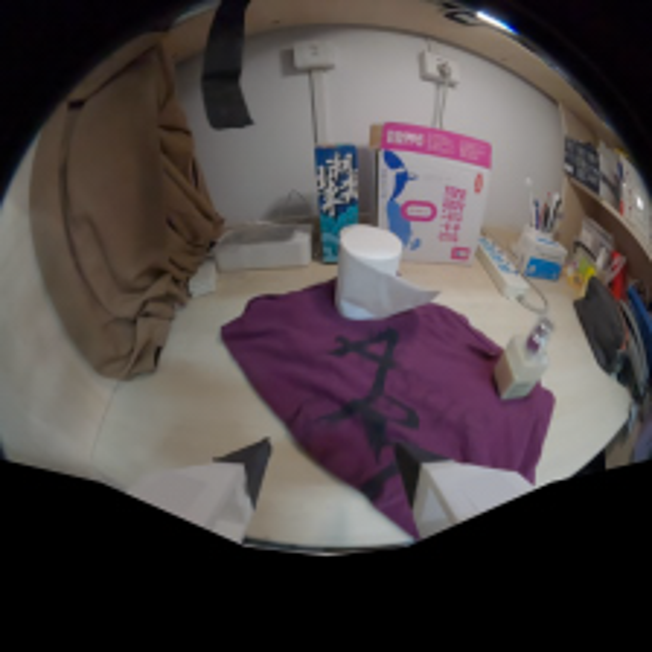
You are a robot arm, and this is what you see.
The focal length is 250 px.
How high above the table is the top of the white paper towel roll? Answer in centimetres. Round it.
12
